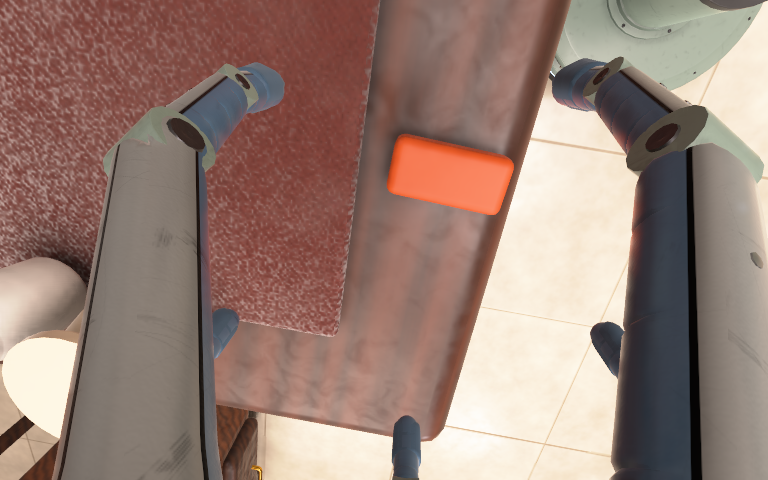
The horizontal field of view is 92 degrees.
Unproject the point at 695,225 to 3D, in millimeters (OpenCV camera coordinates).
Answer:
(41, -2, 49)

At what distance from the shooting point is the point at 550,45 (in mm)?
299

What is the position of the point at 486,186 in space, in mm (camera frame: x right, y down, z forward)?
(84, -44, 308)

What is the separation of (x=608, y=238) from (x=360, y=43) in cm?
120.6

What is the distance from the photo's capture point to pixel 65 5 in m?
0.291

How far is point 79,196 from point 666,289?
0.447 m

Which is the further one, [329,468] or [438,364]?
[329,468]

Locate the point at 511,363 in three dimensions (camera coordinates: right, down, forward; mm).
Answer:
(490, 474, 1439)

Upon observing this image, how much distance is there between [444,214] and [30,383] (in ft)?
1.174

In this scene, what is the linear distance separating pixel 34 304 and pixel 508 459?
180.3 centimetres

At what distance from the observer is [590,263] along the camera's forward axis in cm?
125.6

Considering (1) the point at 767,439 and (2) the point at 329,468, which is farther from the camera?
(2) the point at 329,468

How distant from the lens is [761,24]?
0.967 meters

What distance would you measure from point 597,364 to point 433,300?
4.358 feet

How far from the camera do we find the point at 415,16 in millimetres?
292

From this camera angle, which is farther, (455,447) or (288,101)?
(455,447)

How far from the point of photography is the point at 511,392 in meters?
1.492

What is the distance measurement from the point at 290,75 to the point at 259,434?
5.941 feet

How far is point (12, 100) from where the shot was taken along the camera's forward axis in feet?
1.060

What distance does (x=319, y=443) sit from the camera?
5.571 ft

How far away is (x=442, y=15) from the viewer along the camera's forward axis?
0.952 ft

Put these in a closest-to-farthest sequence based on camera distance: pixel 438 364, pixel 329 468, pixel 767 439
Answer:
1. pixel 767 439
2. pixel 438 364
3. pixel 329 468

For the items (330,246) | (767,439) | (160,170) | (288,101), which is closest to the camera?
(767,439)
